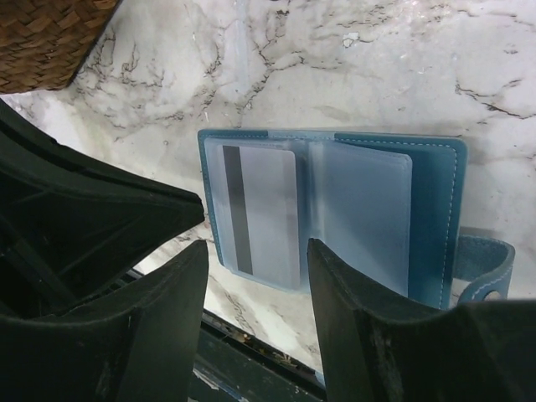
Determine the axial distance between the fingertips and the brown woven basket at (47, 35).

Around 143 millimeters to go.

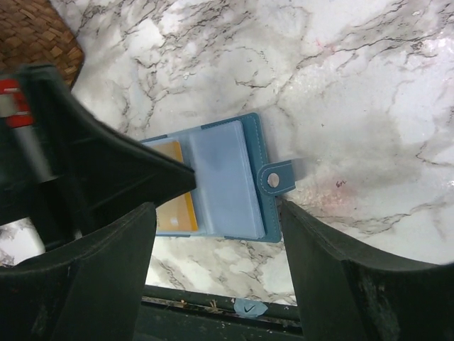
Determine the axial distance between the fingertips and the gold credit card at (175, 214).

Around 61 millimeters to go.

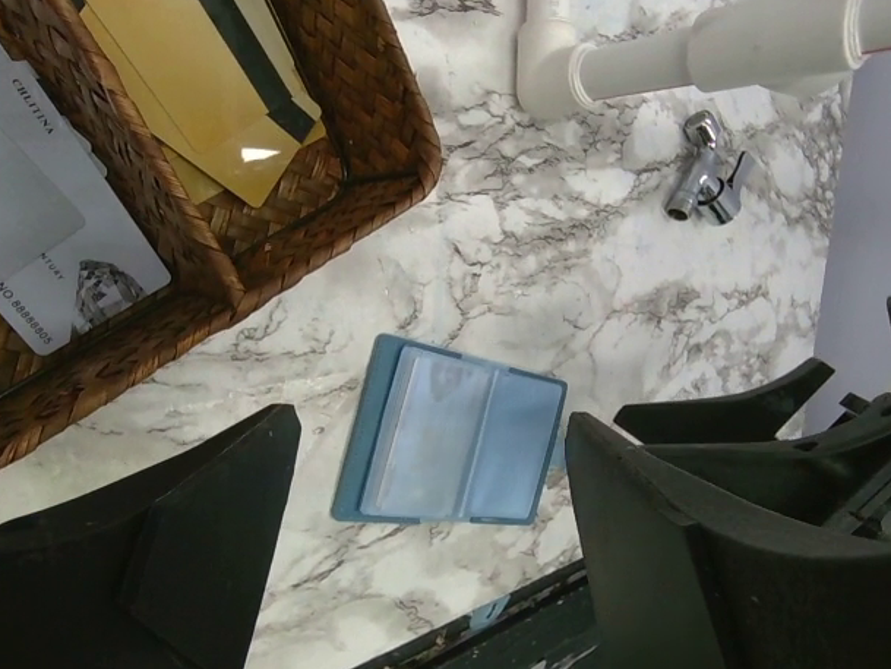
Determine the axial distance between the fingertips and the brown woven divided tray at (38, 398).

Around 23 millimeters to go.

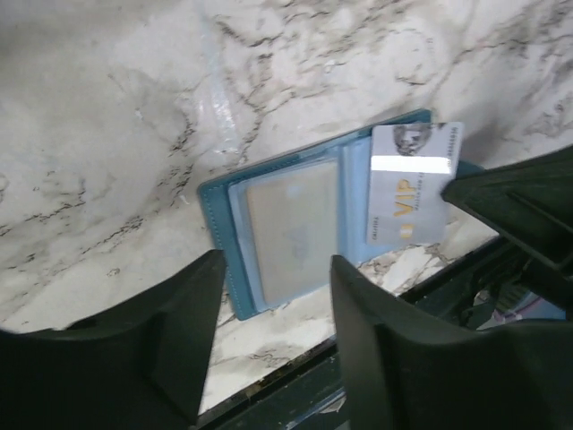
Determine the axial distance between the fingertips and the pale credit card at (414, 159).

Around 87 millimeters to go.

